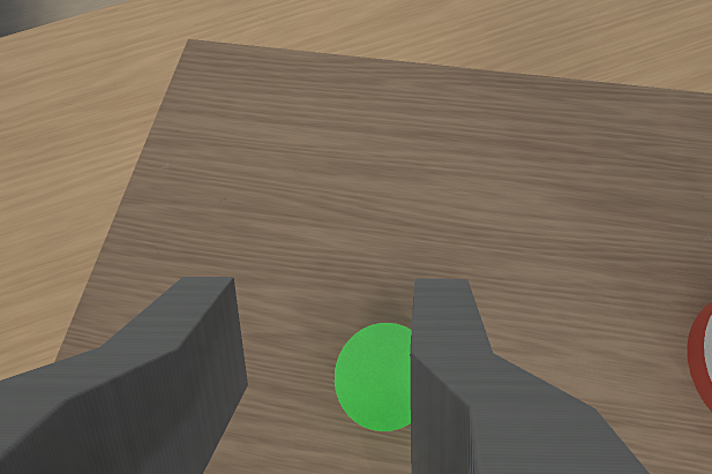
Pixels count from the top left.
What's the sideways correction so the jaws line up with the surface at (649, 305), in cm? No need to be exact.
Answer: Right by 11 cm.
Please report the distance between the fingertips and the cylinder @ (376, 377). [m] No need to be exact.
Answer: 0.11 m.
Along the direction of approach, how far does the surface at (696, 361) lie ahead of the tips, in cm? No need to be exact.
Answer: 9 cm.
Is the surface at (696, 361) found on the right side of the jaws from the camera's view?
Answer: Yes.
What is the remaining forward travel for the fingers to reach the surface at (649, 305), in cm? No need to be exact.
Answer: 12 cm.
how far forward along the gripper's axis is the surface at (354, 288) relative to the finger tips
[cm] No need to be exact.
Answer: 12 cm.
